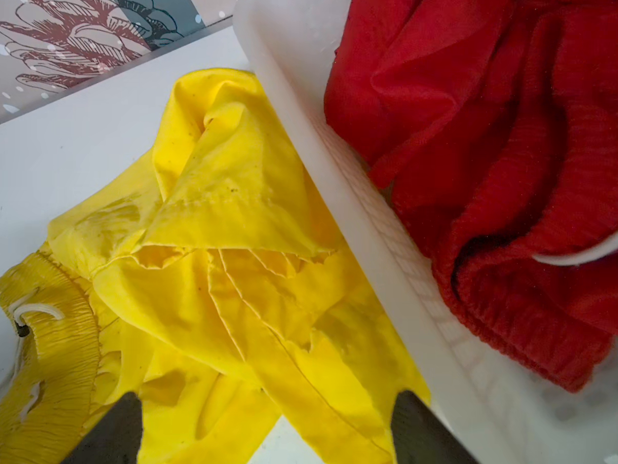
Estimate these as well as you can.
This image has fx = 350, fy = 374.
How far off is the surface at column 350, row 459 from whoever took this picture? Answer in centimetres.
21.1 cm or so.
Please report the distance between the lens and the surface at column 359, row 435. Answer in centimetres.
Close to 21.5 cm.
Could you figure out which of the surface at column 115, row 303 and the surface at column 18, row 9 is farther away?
I think the surface at column 18, row 9.
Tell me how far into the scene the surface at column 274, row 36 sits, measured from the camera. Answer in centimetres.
It's about 24.3 cm away.
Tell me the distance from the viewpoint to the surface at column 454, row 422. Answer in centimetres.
13.7 cm, roughly.
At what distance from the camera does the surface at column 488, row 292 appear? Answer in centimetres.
20.0 cm or so.
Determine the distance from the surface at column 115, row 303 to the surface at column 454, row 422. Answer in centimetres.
Around 18.4 cm.
